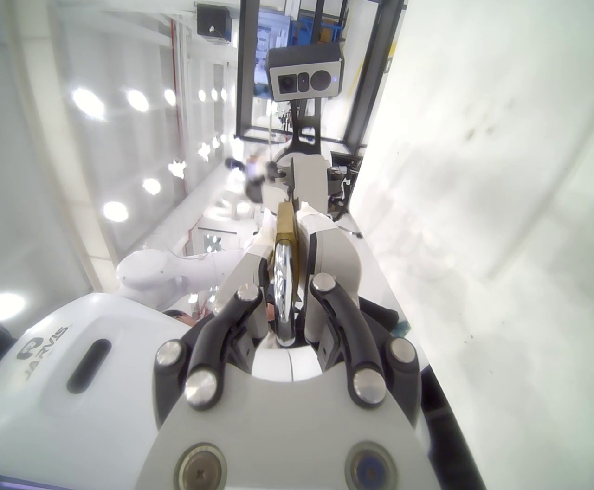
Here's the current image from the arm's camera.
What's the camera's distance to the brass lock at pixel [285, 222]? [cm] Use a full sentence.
The brass lock at pixel [285, 222] has a depth from the camera of 11 centimetres.
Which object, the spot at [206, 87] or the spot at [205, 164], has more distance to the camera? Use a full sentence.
Comparing the spot at [206, 87] with the spot at [205, 164], the object at greater depth is the spot at [205, 164].
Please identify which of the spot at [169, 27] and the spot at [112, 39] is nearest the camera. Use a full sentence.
Of the spot at [169, 27] and the spot at [112, 39], the shallower in depth is the spot at [112, 39].
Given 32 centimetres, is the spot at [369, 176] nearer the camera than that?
no
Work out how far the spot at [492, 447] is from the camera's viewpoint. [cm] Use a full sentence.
The camera depth at the spot at [492, 447] is 16 centimetres.
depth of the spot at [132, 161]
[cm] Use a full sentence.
The spot at [132, 161] appears at a camera distance of 416 centimetres.
